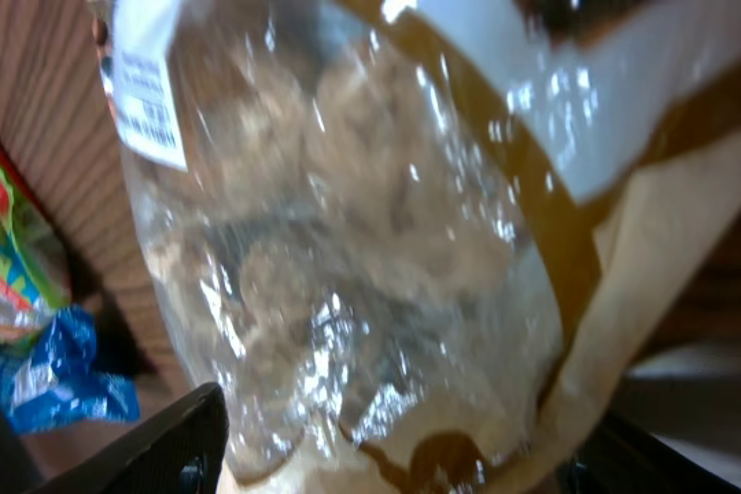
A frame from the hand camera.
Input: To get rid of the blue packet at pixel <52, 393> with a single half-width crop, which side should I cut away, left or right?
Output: Left.
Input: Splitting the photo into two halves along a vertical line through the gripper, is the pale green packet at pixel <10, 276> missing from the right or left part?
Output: Right.
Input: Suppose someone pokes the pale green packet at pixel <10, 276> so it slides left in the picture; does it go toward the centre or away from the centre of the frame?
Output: Away from the centre.
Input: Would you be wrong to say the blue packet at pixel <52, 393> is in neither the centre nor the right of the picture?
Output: No.
